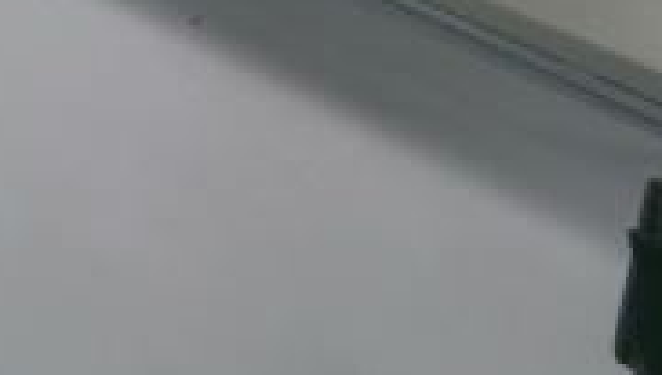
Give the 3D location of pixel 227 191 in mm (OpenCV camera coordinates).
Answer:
(-28, 1, 207)

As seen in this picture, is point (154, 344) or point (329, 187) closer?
point (154, 344)

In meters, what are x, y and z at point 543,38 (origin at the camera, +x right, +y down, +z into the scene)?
(0.056, -0.041, 0.229)

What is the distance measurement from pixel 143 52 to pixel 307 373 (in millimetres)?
109

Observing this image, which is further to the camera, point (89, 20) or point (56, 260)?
point (89, 20)

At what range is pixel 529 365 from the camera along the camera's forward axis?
18.8cm

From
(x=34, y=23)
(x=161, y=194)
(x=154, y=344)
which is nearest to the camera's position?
(x=154, y=344)

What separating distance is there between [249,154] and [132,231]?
3.8 centimetres

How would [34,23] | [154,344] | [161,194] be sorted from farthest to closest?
[34,23] → [161,194] → [154,344]

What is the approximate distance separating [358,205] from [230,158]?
0.036 metres

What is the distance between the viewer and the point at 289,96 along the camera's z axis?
226 mm

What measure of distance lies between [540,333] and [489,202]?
3.5cm

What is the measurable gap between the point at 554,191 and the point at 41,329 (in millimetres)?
132

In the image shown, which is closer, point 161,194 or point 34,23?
point 161,194

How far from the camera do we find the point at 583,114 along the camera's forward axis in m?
0.230

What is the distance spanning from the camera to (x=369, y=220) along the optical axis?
20.5 centimetres

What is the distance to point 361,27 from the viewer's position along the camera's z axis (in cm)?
24.3

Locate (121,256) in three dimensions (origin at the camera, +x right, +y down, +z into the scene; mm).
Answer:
(-52, 17, 193)

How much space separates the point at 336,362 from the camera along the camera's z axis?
0.603 feet

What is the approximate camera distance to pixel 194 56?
23.3cm

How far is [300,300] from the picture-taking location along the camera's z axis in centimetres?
19.2

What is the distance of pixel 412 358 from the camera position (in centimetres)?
18.6

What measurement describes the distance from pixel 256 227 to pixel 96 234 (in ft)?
0.134
